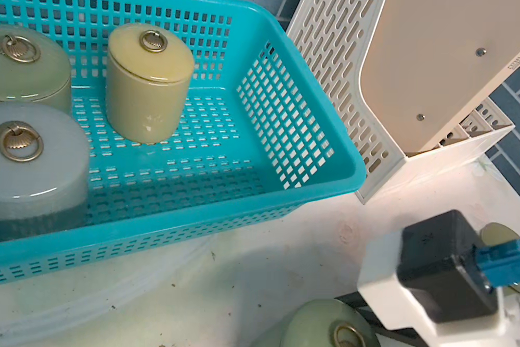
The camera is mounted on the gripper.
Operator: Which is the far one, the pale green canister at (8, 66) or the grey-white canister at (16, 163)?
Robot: The pale green canister.
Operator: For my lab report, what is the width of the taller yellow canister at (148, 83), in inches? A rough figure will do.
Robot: About 3 inches.
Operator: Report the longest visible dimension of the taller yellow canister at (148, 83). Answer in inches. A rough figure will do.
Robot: About 4 inches.
